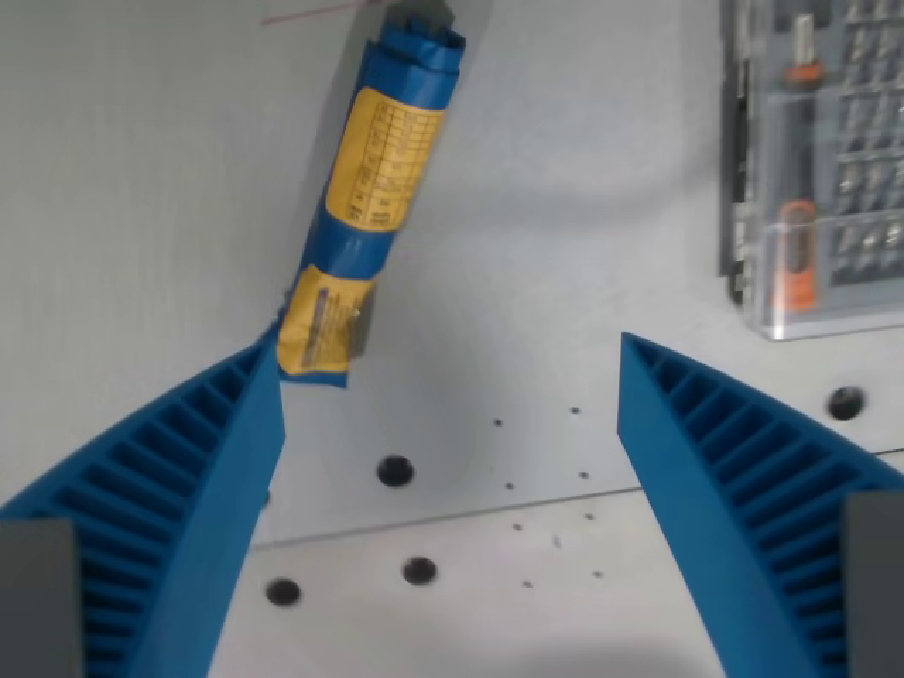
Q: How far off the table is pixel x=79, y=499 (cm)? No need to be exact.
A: 25 centimeters
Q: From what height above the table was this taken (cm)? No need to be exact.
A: 34 centimeters
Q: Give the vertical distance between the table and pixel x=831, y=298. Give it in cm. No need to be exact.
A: 2 centimeters
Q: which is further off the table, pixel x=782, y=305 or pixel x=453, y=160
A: Pixel x=782, y=305
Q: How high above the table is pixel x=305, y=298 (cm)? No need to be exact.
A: 3 centimeters
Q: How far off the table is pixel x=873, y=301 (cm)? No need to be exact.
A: 2 centimeters
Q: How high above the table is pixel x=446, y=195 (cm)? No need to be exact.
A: 0 centimeters
